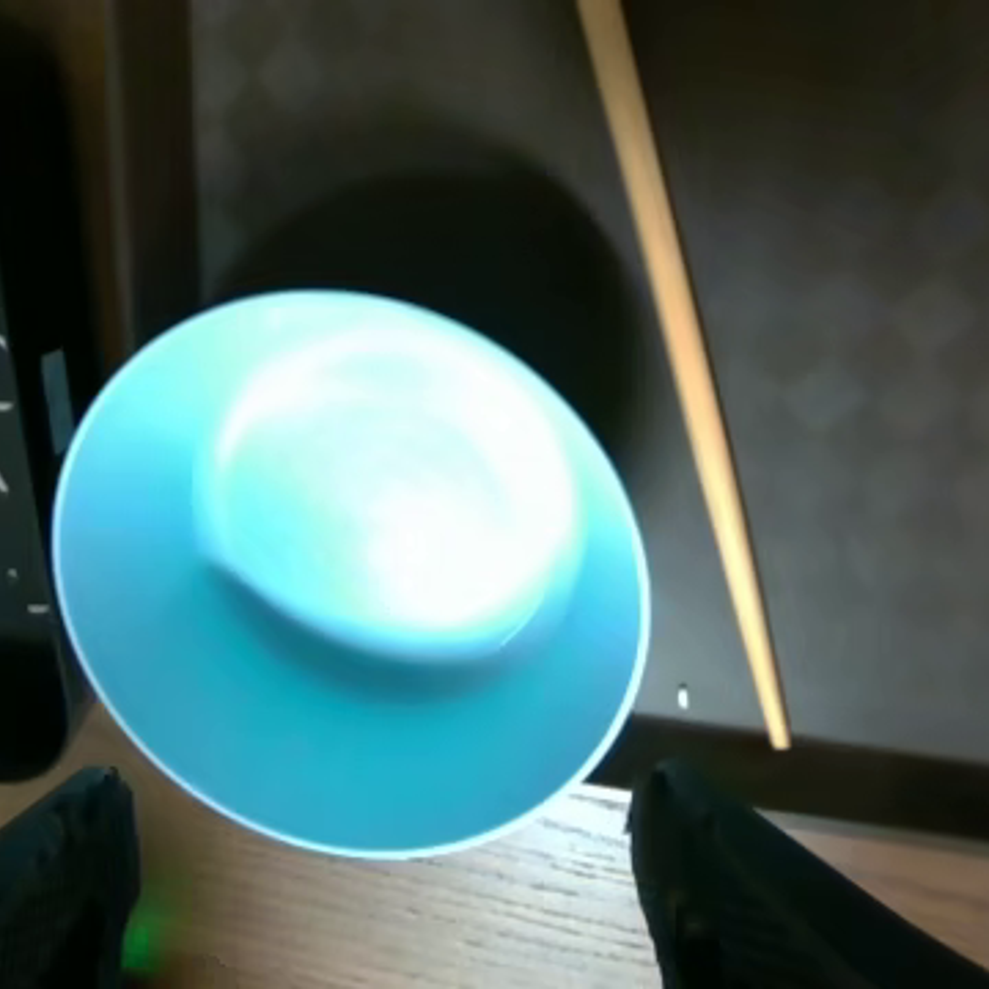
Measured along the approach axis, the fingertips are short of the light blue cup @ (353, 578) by 118 mm.
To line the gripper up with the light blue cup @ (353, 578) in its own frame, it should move 5 mm left and 43 mm down.
